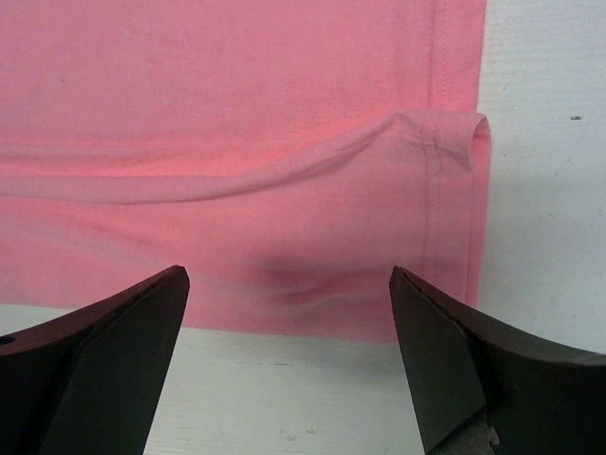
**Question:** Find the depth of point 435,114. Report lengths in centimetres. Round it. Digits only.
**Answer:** 19

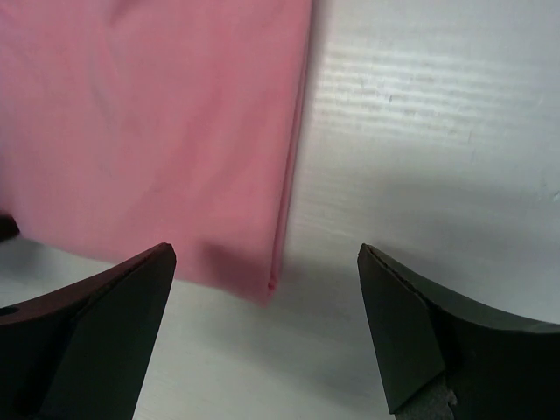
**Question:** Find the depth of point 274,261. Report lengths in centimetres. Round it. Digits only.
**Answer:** 19

